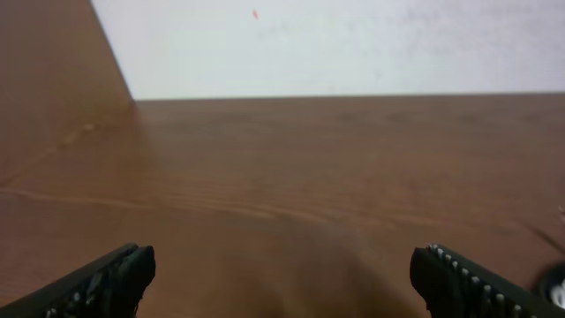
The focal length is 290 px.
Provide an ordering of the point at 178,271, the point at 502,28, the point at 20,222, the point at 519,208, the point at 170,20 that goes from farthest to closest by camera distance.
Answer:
the point at 170,20 → the point at 502,28 → the point at 20,222 → the point at 519,208 → the point at 178,271

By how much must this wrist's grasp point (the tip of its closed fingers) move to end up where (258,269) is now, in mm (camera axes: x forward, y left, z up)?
(177, 24, -71)

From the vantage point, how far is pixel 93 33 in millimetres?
592

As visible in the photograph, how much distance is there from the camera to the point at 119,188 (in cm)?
40.5

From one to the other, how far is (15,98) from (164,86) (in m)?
0.27

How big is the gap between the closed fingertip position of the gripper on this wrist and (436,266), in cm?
4.8

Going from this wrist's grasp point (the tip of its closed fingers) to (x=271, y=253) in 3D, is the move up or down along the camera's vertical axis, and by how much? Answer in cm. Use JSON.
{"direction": "down", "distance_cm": 6.1}

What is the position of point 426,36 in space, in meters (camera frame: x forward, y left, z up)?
(0.503, -0.251, 0.217)

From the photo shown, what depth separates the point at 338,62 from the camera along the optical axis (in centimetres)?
55.7

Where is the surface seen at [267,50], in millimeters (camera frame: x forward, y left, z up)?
(573, 35, 217)

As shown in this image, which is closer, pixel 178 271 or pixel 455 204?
pixel 178 271

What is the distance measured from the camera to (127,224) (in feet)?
1.12

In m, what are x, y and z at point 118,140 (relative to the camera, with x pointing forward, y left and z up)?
(0.530, 0.308, 0.034)

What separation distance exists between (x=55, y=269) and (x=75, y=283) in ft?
1.02

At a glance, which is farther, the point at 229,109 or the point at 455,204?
the point at 229,109

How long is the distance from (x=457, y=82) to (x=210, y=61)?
0.49 meters

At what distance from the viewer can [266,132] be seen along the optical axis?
1.628ft

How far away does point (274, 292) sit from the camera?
252 millimetres

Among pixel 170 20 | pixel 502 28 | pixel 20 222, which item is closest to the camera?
pixel 20 222

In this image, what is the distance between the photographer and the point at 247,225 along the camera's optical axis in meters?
0.32

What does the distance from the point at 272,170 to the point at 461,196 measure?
0.764ft

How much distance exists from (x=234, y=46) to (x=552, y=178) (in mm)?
546

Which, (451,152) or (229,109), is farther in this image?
(229,109)

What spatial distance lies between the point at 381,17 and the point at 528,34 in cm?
24.0

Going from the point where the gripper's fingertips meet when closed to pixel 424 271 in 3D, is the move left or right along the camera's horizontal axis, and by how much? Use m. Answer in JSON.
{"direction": "right", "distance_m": 0.048}

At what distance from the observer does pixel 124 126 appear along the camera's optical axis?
1.901 ft

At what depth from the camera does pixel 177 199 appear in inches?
14.67
